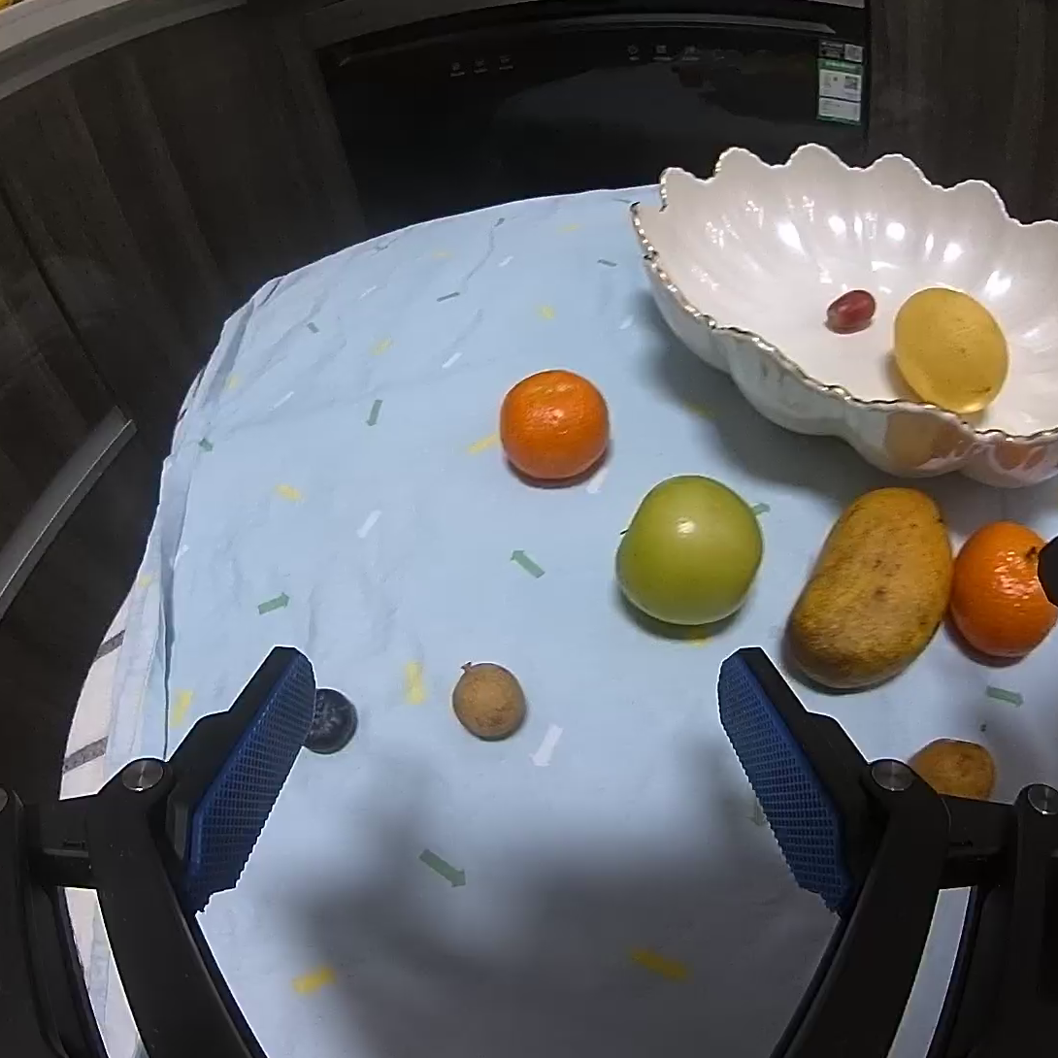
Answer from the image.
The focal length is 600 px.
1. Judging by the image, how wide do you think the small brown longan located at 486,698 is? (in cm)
2.3cm or so.
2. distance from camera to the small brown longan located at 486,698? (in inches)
I'd say 6.7in.
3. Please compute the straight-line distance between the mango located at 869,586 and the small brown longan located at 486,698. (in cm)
That's roughly 12.0cm.
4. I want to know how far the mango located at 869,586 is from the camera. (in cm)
About 15.6cm.
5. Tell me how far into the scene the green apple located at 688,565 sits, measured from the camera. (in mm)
It's roughly 167mm from the lens.
